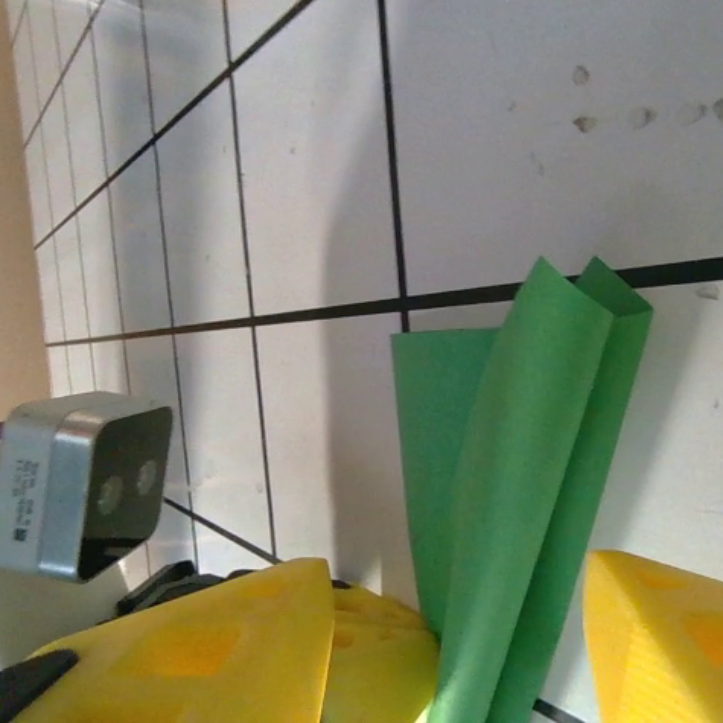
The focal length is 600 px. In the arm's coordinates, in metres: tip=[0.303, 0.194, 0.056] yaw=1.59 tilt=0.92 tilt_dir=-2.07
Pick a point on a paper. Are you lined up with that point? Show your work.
Paper: at (518, 451)
Spot straight below the gripper: (620, 520)
Gap right in the picture ≈ -0.014 m
Gap up in the picture ≈ 0.014 m
Picture right, in the arm's axes = (cos(yaw), sin(yaw)) = (cos(1.59), sin(1.59)) = (-0.019, 1.000)
Picture up, in the arm's axes = (-sin(yaw), cos(yaw)) = (-1.000, -0.019)
Move = gap right × picture right + gap up × picture up = -0.014 × (-0.019, 1.000) + 0.014 × (-1.000, -0.019) = (-0.014, -0.014) m
New position = tip + move = (0.303, 0.194) + (-0.014, -0.014) = (0.289, 0.180) m
Distance to move = √((-0.014)² + (-0.014)²) = 0.01980 m
Lined up (within 0.02 m)? 0.01980 < 0.02, so yes
